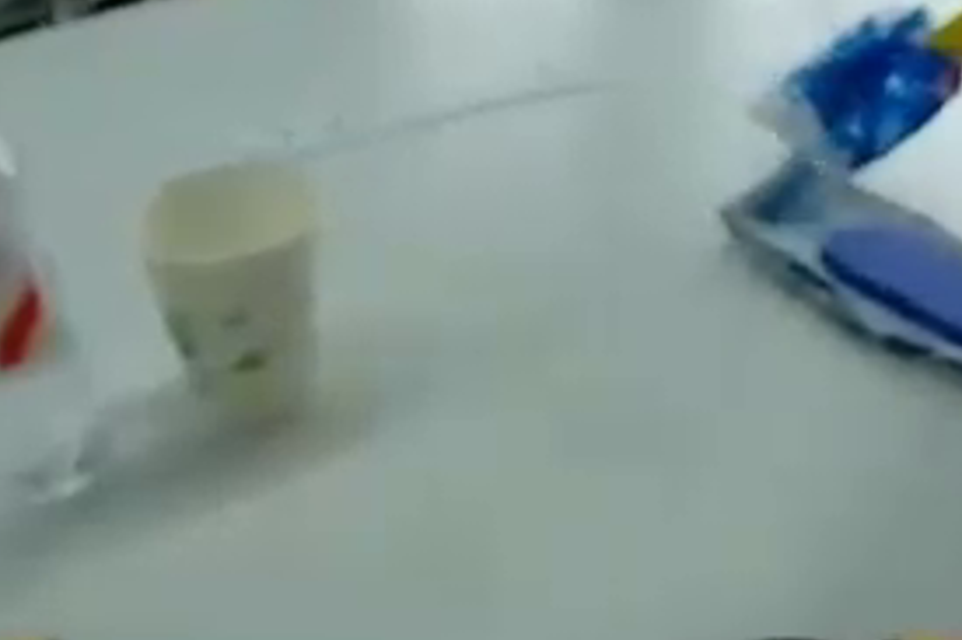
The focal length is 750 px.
**To hold on to the small blue packet at [855, 253] for as long as possible while panning, which way should the camera go, left or right?**
right

**If the arm must approach the paper cup from the side without crossing over the small blue packet at [855, 253] in the image, should it come from the left or right?**
left

**Pushing the paper cup rightward: does that bring it nearer the image centre?**
yes

